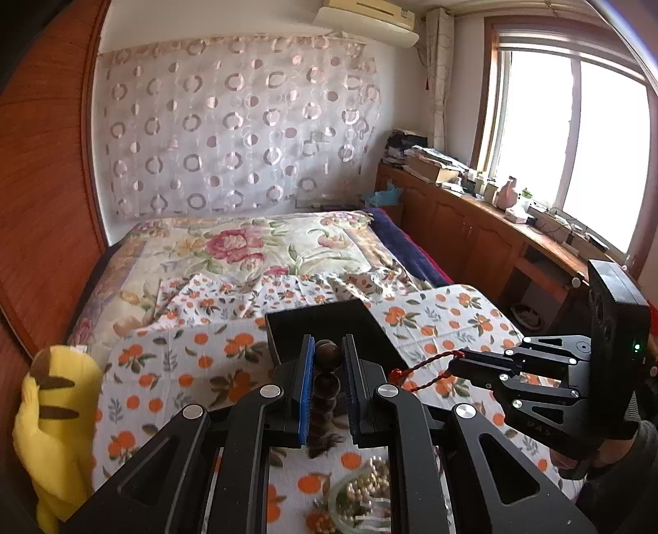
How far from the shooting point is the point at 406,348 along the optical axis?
13.46 inches

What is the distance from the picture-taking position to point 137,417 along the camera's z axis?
7.83 inches

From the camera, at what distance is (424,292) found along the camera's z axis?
0.456 meters

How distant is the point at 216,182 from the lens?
1764 millimetres

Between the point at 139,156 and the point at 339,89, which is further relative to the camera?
the point at 339,89

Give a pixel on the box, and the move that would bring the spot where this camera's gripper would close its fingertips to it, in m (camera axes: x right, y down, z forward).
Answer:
[325, 325], offset (-0.004, 0.025, 0.198)

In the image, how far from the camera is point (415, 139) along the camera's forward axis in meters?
1.847

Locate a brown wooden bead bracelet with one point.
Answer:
(327, 370)

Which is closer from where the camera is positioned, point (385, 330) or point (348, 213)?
point (385, 330)

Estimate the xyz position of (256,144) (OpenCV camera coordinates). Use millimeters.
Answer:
(-558, -1054, 1712)

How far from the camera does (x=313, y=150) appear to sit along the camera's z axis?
1895mm

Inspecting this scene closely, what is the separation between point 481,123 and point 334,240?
1578mm

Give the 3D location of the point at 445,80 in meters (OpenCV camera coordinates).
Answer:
(0.988, -1.692, 1.470)

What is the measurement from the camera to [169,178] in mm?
1582

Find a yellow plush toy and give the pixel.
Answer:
(58, 427)

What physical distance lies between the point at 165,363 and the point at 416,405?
1.074ft

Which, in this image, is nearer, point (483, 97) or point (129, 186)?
point (483, 97)

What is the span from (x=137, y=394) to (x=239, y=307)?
50.0 centimetres

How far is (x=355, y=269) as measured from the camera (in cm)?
100.0

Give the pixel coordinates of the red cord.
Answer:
(428, 362)

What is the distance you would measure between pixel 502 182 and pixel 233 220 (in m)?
1.879
